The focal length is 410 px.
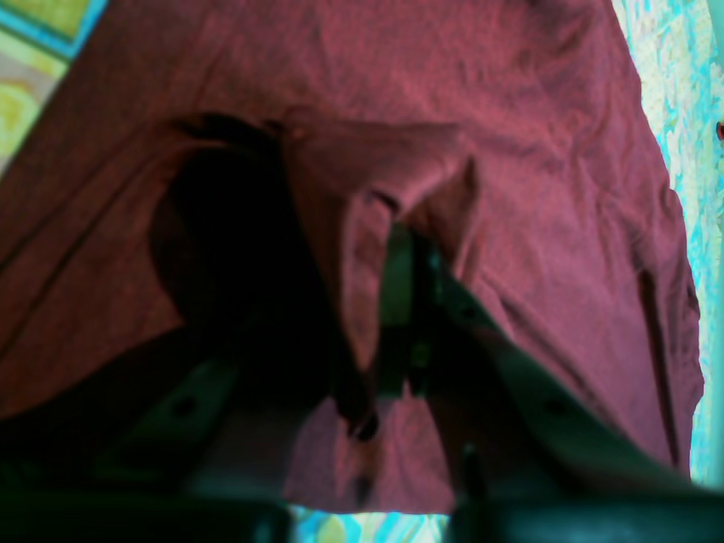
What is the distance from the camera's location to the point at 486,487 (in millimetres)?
71

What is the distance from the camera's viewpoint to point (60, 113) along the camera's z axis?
8.3 cm

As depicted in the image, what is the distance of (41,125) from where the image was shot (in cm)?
8.1

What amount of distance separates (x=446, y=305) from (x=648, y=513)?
2.09 inches

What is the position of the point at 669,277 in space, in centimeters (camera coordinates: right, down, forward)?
(29.0, 0.6, 37.1)

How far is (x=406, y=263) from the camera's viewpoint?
0.325 feet

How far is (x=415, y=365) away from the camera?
9.6 centimetres

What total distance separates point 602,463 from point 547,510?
0.019 metres

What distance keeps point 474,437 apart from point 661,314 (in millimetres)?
385

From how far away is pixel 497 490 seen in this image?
6.7 cm

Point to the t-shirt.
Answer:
(552, 150)

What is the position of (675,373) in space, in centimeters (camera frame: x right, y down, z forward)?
(31.7, 10.3, 39.7)

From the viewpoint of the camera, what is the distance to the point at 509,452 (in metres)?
0.064

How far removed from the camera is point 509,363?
0.071 m
